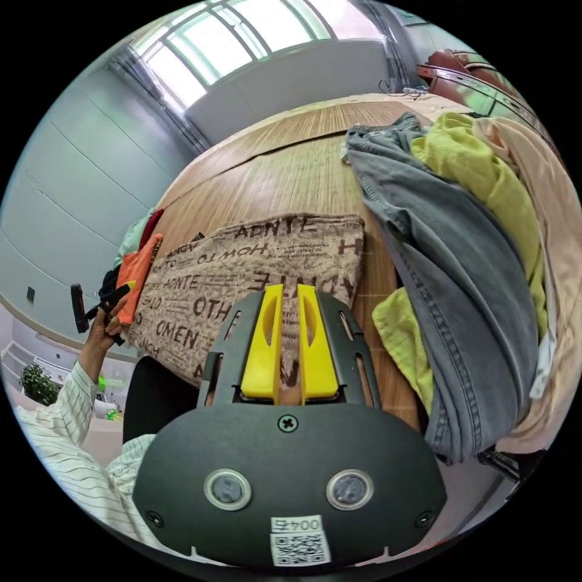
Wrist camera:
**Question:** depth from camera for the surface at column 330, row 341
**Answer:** Roughly 7.8 cm

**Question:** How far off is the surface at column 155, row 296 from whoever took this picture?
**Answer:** Roughly 35.6 cm

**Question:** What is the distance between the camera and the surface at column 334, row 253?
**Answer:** Roughly 20.8 cm

